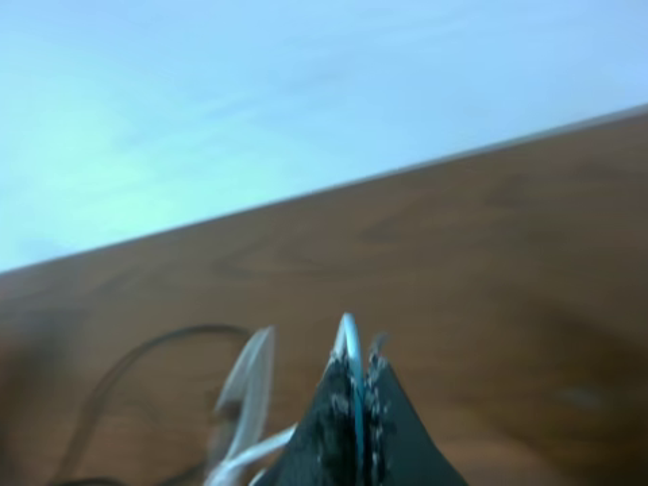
Could you estimate how far point (454,95) is from the camera (centimeters)? Just the number.
45.7
Please compute the straight-line distance between point (332,421) and point (535,262). Answer in centimeters. Just the number.
35.1
Say which is nearer to the lens: point (178,191) or point (332,421).
point (332,421)
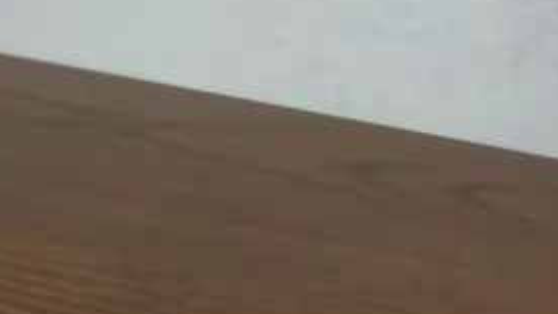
Could you estimate how far point (143,290) is from the camera (centimeters)? Just the number.
37.7
Please compute the straight-line distance between point (76,206) and point (373,147). Answer in centimeters. Just the number.
25.1
Say which is nearer to the lens: point (76,206) or point (271,137).
point (76,206)
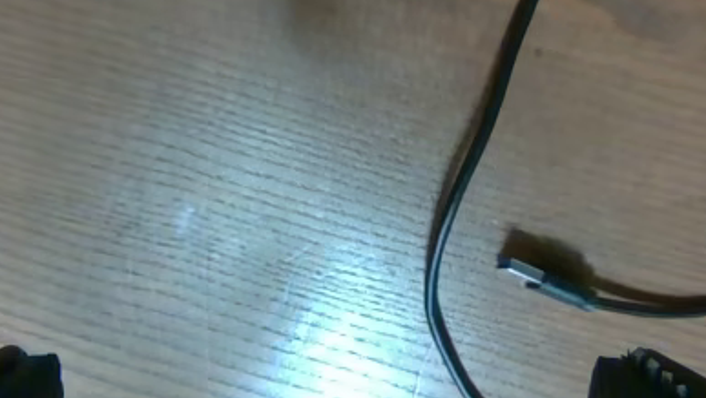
Could you estimate how far point (250,293) is from the camera (centimeters)? Just the number.
22.6
Please compute the straight-line distance between point (61,114) and point (250,293). Answer in centimeters. Just the number.
9.5
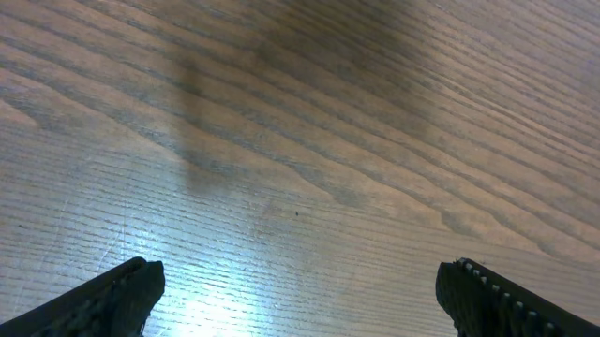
Could you estimate how far point (132,246) is from the camera (centimeters)? Just the number.
16.7
Please compute the straight-line distance between point (132,246) and point (154,241). Answer in centimeters. Just the number.
1.2
